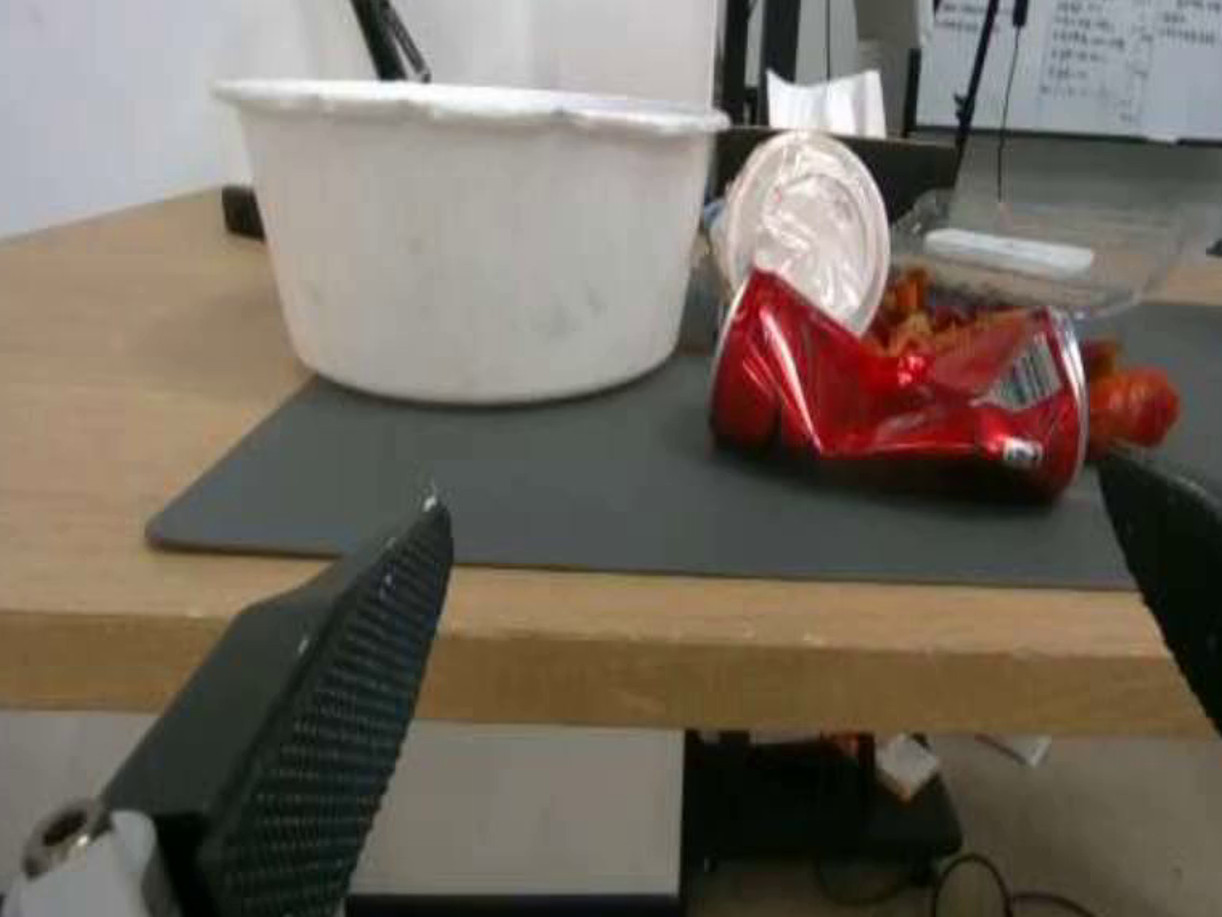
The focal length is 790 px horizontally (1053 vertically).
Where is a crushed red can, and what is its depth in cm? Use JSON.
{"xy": [991, 402], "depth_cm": 26.7}
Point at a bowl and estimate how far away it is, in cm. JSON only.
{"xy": [481, 246], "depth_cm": 29.4}
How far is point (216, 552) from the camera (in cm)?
22.7
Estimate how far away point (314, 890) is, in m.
0.082
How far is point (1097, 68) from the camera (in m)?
2.500
